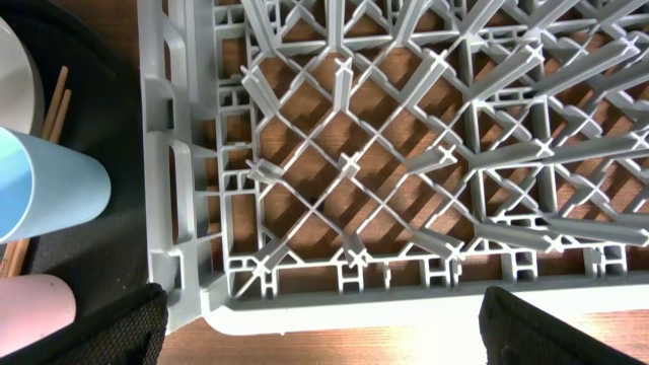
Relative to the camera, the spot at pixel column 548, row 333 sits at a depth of 6.7 cm.
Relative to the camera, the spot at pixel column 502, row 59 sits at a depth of 25.7 cm.
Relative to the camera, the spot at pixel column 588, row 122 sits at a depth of 24.6 cm.
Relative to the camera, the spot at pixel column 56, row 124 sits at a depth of 27.8 cm.
